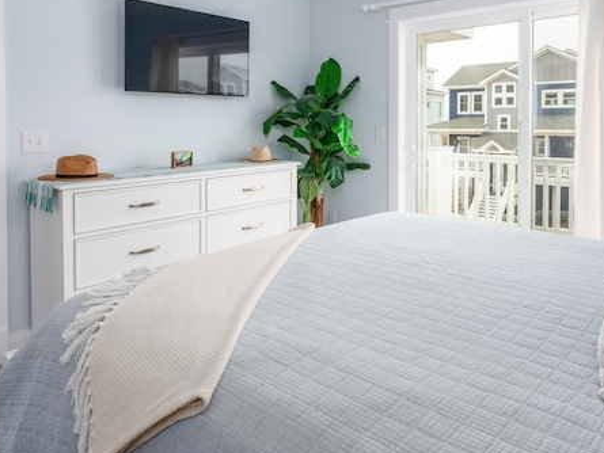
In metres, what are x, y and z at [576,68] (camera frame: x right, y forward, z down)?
(1.64, 3.22, -0.94)

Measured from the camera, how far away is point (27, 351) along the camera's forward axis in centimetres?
142

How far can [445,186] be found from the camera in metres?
4.01

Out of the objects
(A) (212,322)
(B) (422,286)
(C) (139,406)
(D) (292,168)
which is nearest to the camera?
(C) (139,406)

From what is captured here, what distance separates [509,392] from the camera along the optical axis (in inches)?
36.0

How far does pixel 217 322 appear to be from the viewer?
4.05ft

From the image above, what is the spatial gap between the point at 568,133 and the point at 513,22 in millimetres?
799

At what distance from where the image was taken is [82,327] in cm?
131

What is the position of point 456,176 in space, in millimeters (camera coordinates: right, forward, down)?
(1105, 3923, -354)

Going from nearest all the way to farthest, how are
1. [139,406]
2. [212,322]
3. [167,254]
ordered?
1. [139,406]
2. [212,322]
3. [167,254]

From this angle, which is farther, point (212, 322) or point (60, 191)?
point (60, 191)

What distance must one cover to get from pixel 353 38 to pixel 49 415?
3567 millimetres

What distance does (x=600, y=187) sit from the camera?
3.01 meters

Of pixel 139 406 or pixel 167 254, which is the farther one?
pixel 167 254

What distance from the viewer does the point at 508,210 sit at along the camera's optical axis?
12.1 ft

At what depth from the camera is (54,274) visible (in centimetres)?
283

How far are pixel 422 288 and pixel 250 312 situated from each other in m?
0.48

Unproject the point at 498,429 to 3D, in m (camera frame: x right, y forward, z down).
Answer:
(0.29, 0.82, 0.30)

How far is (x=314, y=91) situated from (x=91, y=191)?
2.04 m

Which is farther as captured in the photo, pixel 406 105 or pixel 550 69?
pixel 406 105

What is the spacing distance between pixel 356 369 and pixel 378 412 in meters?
0.14

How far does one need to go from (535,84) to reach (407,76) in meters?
0.94

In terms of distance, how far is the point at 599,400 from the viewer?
881 mm
